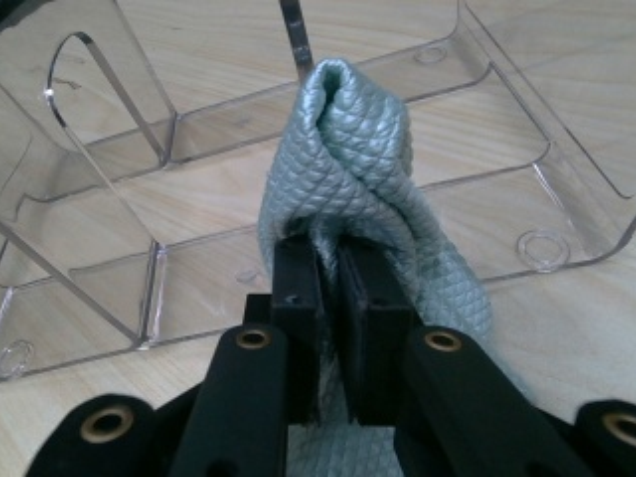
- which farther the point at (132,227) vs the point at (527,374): the point at (132,227)
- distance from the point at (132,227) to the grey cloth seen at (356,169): 146 mm
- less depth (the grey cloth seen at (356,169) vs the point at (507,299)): the grey cloth seen at (356,169)
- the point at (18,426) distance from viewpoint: 149 mm
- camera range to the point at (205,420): 51 mm
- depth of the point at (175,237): 189 mm
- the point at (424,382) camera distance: 62 mm
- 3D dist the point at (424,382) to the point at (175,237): 151 mm
